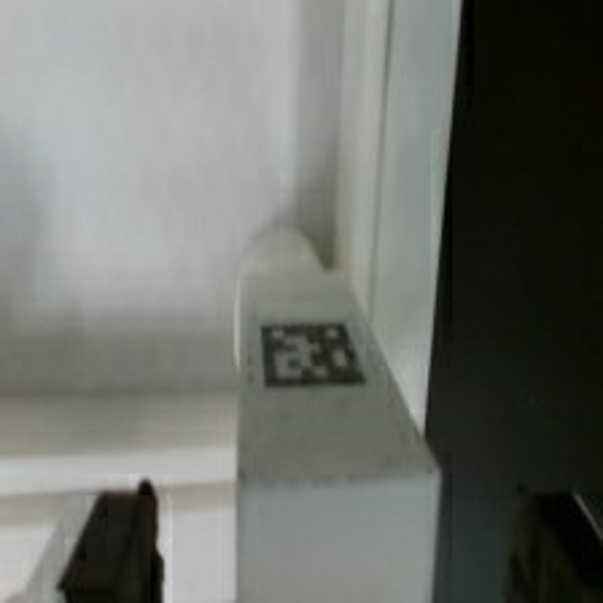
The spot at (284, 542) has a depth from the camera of 6.7 cm.
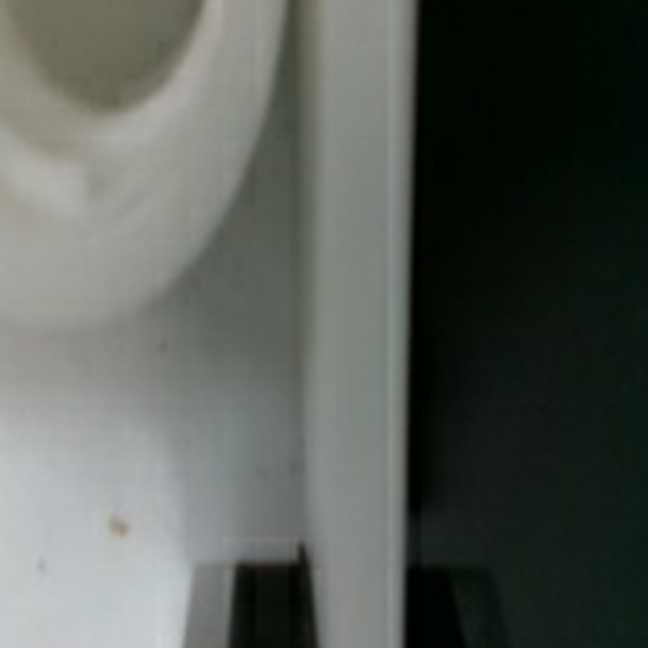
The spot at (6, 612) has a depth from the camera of 8.6 cm.
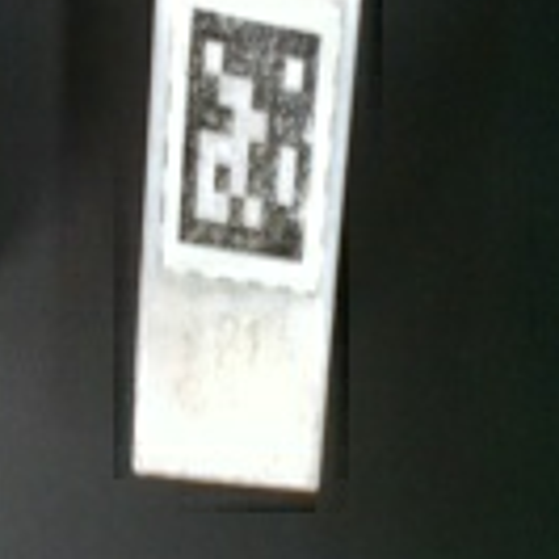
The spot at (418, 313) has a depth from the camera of 14.2 cm.
